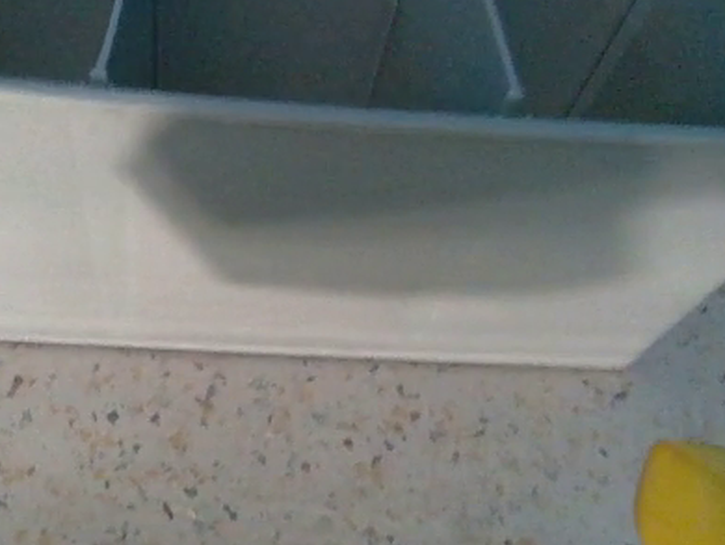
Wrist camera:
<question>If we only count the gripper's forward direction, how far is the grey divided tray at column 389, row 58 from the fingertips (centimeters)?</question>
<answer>Something like 11 cm.</answer>
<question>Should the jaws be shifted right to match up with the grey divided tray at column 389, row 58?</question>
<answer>yep</answer>
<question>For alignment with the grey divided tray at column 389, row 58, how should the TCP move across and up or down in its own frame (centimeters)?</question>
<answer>Go 3 cm right and 3 cm up.</answer>
